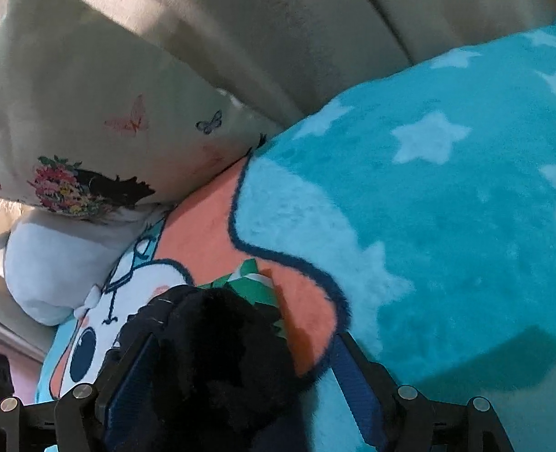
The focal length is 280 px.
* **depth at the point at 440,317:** 98 millimetres
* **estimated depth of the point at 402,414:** 60 millimetres
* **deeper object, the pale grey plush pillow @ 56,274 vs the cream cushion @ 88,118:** the pale grey plush pillow
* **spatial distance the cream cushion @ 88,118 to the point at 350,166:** 217 millimetres
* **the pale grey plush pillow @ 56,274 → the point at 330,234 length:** 402 millimetres
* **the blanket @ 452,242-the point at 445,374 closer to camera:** the point at 445,374
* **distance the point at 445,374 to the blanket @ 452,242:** 59 millimetres
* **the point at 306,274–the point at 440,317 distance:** 79 millimetres
